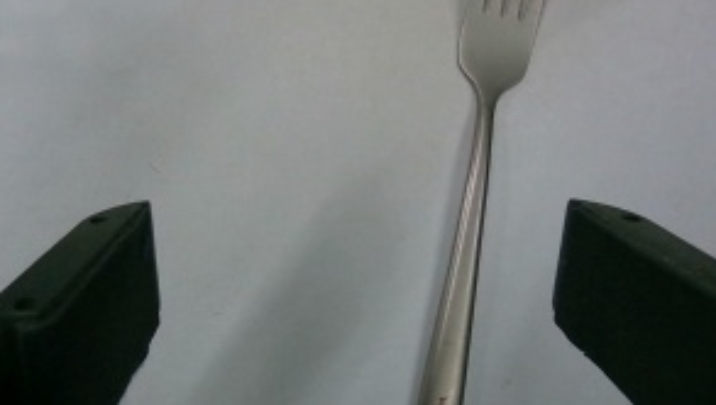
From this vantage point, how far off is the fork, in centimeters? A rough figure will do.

17 cm

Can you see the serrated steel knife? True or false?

false

